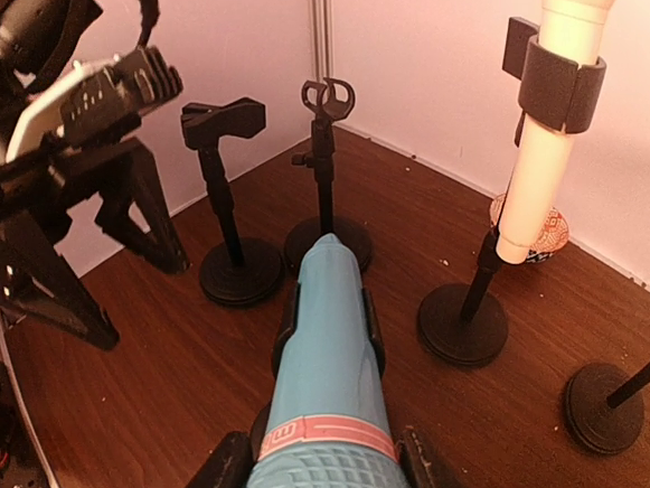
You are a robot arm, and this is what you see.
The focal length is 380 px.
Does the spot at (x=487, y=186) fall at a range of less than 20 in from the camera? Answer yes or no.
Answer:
no
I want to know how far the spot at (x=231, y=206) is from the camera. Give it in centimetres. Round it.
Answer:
39 cm
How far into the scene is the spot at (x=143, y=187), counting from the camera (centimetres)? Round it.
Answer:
20 cm
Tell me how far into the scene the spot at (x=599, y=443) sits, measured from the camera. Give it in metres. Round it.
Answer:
0.28 m
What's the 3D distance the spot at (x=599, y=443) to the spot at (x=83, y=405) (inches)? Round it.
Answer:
22 in
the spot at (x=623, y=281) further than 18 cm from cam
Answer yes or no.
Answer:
yes
